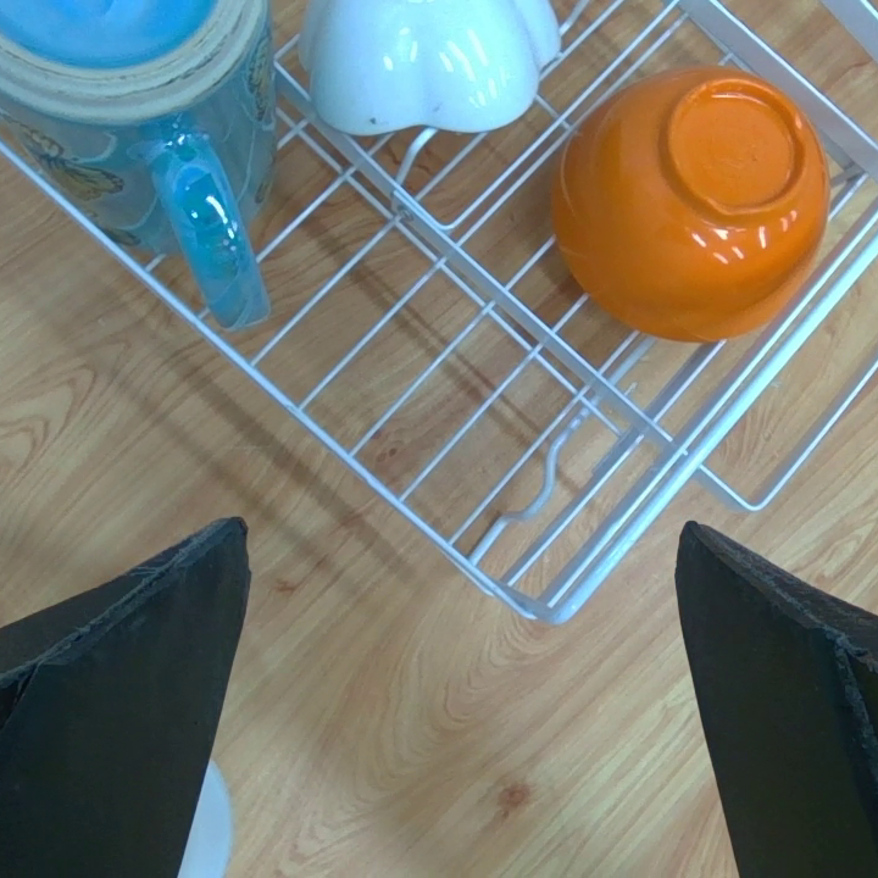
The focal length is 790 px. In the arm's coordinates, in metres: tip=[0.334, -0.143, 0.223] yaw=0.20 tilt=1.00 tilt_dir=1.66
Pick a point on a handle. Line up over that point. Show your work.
Handle: pixel (187, 168)
Where the gripper would land: (387, 541)
Error right in the picture ≈ -0.066 m
Error up in the picture ≈ 0.101 m
Picture right, in the arm's axes = (cos(yaw), sin(yaw)) = (cos(0.20), sin(0.20)) = (0.980, 0.199)
Picture up, in the arm's axes = (-sin(yaw), cos(yaw)) = (-0.199, 0.980)
Move = error right · picture right + error up · picture up = -0.066 · (0.980, 0.199) + 0.101 · (-0.199, 0.980) = (-0.085, 0.086) m
Target = tip + move = (0.334, -0.143) + (-0.085, 0.086) = (0.249, -0.057) m
Distance to move = √((-0.085)² + 0.086²) = 0.121 m
Lined up already (within 0.02 m)? 0.121 ≥ 0.02, so no
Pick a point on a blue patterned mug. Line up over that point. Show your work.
Blue patterned mug: pixel (127, 83)
Where the gripper would land: (387, 541)
Error right in the picture ≈ -0.077 m
Error up in the picture ≈ 0.113 m
Picture right, in the arm's axes = (cos(yaw), sin(yaw)) = (cos(0.20), sin(0.20)) = (0.980, 0.199)
Picture up, in the arm's axes = (-sin(yaw), cos(yaw)) = (-0.199, 0.980)
Move = error right · picture right + error up · picture up = -0.077 · (0.980, 0.199) + 0.113 · (-0.199, 0.980) = (-0.098, 0.095) m
Target = tip + move = (0.334, -0.143) + (-0.098, 0.095) = (0.236, -0.048) m
Distance to move = √((-0.098)² + 0.095²) = 0.136 m
Lined up already (within 0.02 m)? 0.136 ≥ 0.02, so no
